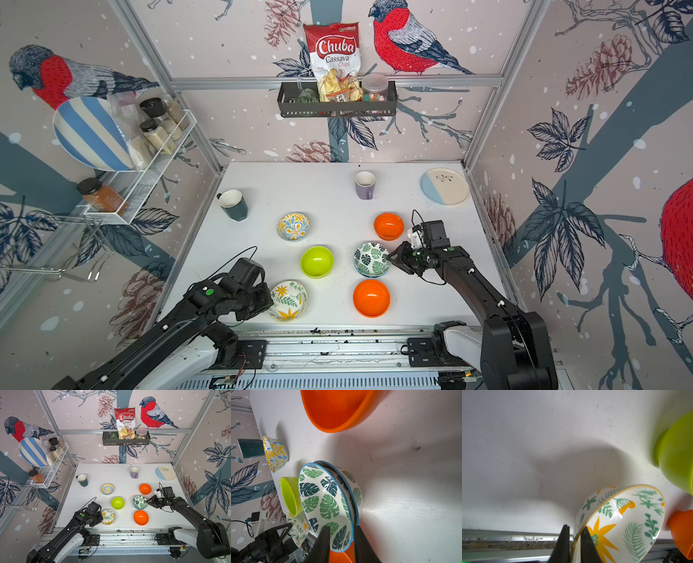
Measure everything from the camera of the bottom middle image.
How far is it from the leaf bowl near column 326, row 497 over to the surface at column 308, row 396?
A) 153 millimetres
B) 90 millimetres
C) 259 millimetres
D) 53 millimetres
A
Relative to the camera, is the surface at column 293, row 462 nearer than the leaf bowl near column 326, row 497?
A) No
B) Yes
A
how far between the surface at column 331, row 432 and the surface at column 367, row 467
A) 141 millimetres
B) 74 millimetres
B
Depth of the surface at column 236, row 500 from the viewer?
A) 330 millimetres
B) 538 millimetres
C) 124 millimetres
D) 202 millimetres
B
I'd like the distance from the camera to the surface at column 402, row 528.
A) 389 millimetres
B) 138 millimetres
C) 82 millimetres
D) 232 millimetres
B
